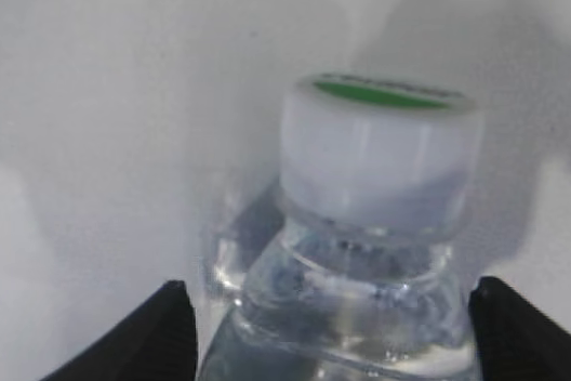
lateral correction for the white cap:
right: 1 centimeter
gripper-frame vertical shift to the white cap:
up: 3 centimeters
